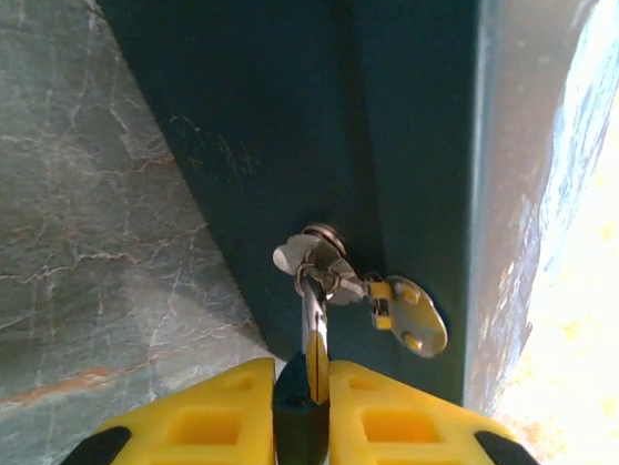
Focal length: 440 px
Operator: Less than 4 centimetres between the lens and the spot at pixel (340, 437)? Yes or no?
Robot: no
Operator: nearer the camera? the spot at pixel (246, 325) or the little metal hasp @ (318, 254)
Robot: It's the little metal hasp @ (318, 254).
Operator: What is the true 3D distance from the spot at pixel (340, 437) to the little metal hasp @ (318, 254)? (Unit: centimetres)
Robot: About 3.5 centimetres, straight-line.
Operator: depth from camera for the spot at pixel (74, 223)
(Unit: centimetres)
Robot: The depth is 9.1 centimetres.
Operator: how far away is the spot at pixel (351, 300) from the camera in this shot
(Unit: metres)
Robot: Looks like 0.092 metres.
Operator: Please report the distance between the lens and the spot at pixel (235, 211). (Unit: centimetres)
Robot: Approximately 10.4 centimetres.
